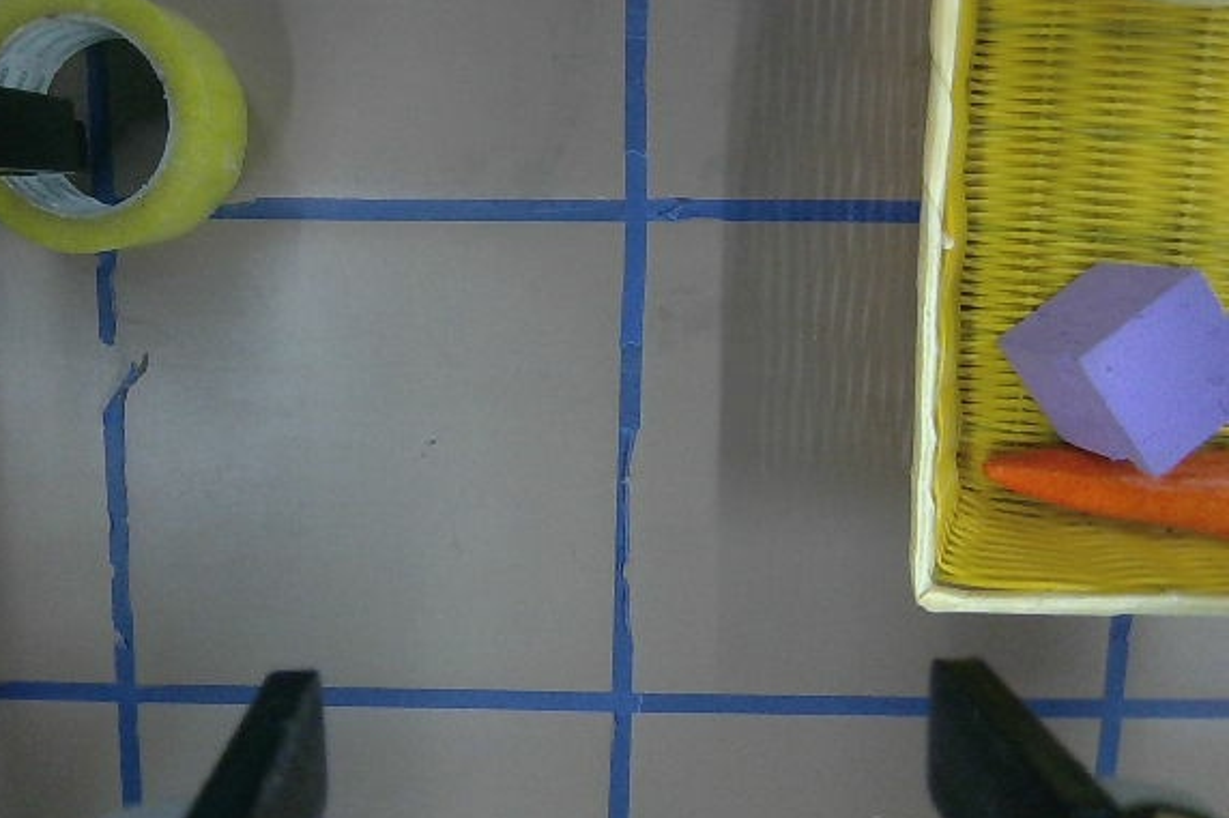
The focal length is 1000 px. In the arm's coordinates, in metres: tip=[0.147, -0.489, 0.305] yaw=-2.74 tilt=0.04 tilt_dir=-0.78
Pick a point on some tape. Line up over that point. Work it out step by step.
Tape: pixel (48, 20)
Spot straight below the gripper: (586, 407)
Error right in the image: about -0.215 m
Error up in the image: about 0.169 m
Image right, in the arm's axes = (cos(yaw), sin(yaw)) = (cos(-2.74), sin(-2.74)) = (-0.920, -0.391)
Image up, in the arm's axes = (-sin(yaw), cos(yaw)) = (0.391, -0.920)
Move = error right * image right + error up * image up = -0.215 * (-0.920, -0.391) + 0.169 * (0.391, -0.920) = (0.264, -0.071) m
New position = tip + move = (0.147, -0.489) + (0.264, -0.071) = (0.411, -0.560) m
Length of the move = sqrt(0.264^2 + (-0.071)^2) = 0.273 m
Lined up to begin with (within 0.02 m)? 0.273 >= 0.02, so no
